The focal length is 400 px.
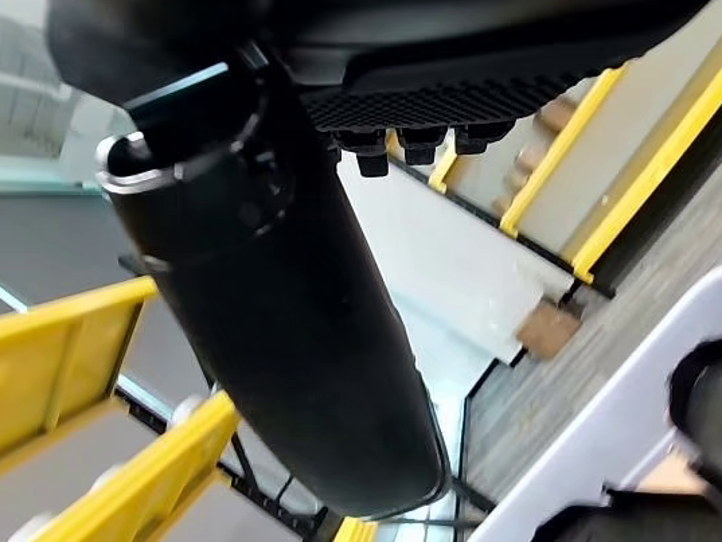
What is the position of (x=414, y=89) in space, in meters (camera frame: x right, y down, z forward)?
(0.009, -0.031, 0.070)

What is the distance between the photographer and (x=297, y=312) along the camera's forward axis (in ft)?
0.241

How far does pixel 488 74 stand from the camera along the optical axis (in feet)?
0.213

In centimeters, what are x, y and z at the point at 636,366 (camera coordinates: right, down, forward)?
(31.6, 10.9, 45.4)

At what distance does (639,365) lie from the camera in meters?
0.452

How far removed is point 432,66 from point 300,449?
3.07 inches

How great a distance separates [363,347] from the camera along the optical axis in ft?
0.262

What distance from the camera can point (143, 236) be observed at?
6.7 cm

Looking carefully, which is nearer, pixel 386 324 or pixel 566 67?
pixel 566 67

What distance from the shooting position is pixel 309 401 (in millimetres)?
82

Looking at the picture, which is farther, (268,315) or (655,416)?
(655,416)

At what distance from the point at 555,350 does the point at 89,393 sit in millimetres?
1666

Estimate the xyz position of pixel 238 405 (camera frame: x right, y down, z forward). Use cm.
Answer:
(-2.5, 2.7, 8.4)

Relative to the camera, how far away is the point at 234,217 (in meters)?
0.065

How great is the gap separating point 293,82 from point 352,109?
0.63 inches

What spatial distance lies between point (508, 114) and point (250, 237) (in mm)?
53

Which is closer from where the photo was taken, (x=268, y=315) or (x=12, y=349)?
(x=268, y=315)

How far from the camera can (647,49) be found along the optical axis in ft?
0.189

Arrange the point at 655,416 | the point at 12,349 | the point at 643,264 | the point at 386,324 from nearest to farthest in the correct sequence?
the point at 386,324 < the point at 655,416 < the point at 12,349 < the point at 643,264

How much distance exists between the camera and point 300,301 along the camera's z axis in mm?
73

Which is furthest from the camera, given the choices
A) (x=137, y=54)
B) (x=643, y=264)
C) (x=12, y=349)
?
(x=643, y=264)

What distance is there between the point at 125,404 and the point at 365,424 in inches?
51.99
